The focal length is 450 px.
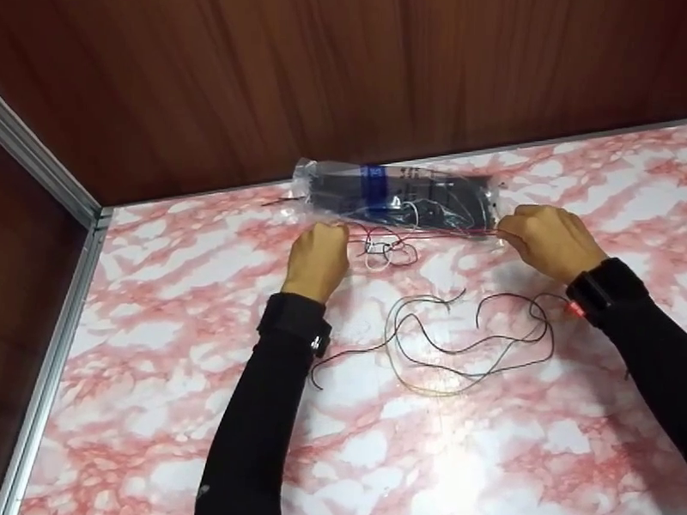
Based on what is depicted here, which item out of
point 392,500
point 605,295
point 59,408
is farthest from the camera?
point 59,408

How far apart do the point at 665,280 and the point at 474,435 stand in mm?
363

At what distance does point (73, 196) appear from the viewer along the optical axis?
0.87 metres

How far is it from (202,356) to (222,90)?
1.359 feet

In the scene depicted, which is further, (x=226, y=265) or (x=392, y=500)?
(x=226, y=265)

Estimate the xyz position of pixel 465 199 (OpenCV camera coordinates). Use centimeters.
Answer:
(19.5, -9.2, 70.7)

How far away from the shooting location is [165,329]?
0.71m

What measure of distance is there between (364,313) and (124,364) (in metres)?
0.36

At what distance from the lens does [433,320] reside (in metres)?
0.65

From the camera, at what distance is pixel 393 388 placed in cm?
60.2

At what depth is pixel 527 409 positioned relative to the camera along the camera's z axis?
0.56 meters

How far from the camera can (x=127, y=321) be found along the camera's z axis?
73.6 cm

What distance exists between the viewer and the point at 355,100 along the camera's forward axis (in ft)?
2.50

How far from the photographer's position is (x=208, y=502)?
40.8cm

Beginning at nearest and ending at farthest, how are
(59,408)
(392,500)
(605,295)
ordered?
1. (605,295)
2. (392,500)
3. (59,408)

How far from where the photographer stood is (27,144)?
2.539 ft

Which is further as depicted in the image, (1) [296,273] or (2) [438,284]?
(2) [438,284]

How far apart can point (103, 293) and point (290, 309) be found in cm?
41.3

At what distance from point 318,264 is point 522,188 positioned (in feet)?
1.34

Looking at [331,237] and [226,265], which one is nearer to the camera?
[331,237]

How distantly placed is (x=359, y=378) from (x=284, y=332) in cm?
15.4

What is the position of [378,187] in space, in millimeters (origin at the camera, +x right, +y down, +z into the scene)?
(59, -116, 747)

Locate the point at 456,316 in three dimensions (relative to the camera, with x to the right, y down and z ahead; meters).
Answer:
(0.163, 0.084, 0.643)
